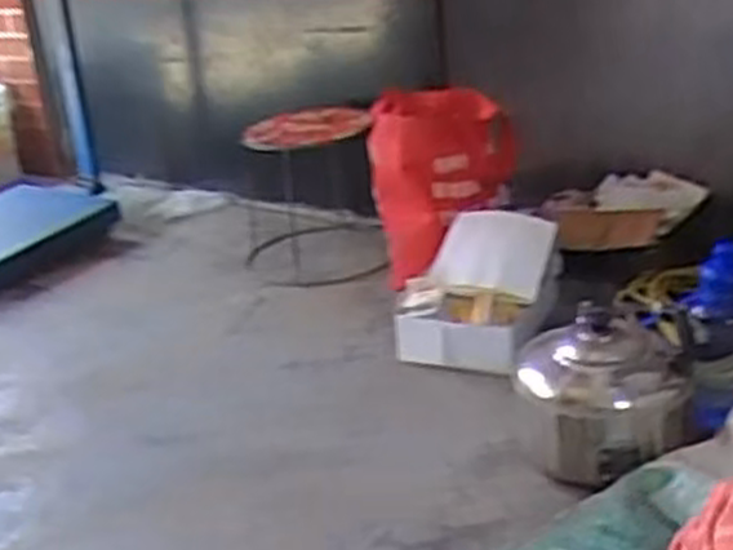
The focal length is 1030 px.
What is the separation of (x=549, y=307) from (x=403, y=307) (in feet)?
0.845

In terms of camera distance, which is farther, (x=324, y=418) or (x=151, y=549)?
(x=324, y=418)

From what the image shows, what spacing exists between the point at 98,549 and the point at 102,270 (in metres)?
0.984

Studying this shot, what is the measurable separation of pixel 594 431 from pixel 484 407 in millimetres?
315

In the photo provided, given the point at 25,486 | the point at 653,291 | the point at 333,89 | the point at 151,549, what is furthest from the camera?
the point at 333,89

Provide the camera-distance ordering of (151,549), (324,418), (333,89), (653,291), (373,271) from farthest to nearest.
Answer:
(333,89)
(373,271)
(653,291)
(324,418)
(151,549)

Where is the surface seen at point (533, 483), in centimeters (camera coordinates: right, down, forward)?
(23.2, 28.9, 144.4)

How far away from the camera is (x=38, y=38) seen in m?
2.351

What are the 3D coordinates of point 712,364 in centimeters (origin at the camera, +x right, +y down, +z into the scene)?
(50.8, 13.2, 154.0)

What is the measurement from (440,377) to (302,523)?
1.448 feet

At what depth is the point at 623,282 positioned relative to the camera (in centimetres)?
202.3

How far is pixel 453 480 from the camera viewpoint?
1457 mm

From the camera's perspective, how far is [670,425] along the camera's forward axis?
140.2 centimetres

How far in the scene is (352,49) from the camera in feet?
7.464

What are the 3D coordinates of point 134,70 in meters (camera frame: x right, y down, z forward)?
(-0.538, -0.475, 2.375)

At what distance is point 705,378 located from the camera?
155.3cm

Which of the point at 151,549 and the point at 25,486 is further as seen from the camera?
the point at 25,486

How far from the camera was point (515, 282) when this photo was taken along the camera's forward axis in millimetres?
2203

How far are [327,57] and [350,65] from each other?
0.057m

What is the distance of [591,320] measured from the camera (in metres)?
1.472

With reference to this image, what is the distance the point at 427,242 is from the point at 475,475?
722mm

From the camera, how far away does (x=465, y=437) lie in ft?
5.141

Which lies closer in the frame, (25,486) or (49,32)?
(25,486)
